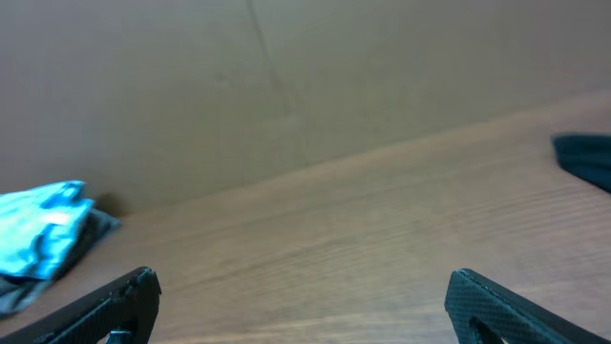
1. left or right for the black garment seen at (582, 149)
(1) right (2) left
1
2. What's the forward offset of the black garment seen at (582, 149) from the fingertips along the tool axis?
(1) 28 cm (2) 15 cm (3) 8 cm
1
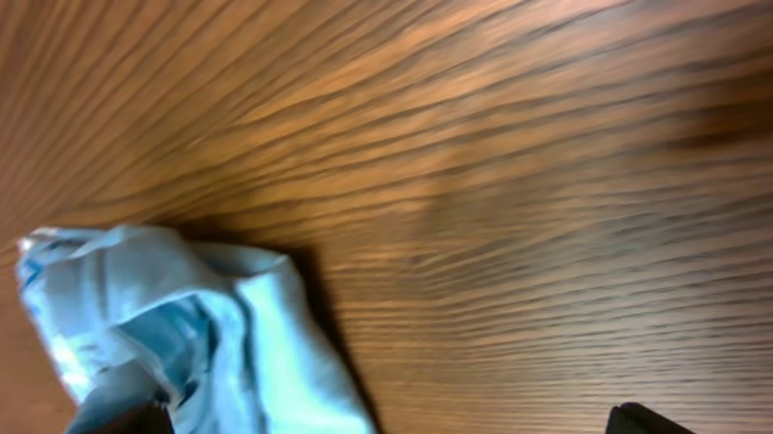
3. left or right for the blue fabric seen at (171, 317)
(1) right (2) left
2
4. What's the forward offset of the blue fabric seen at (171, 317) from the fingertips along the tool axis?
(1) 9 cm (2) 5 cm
1
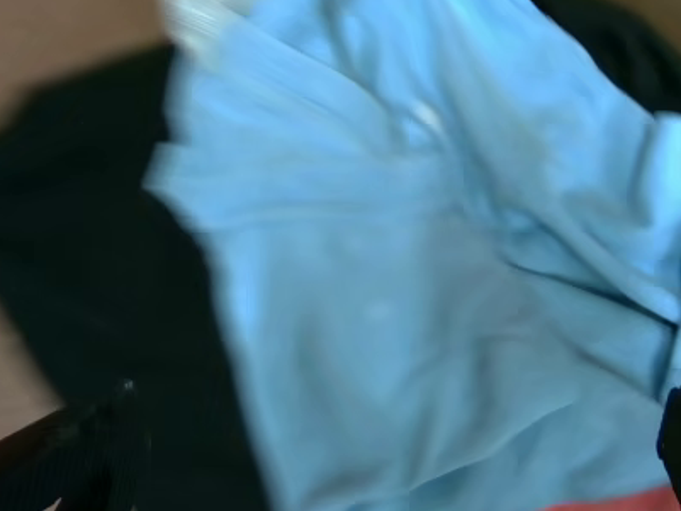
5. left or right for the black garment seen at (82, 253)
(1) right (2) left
2
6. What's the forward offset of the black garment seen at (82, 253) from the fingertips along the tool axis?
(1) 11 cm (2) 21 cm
1
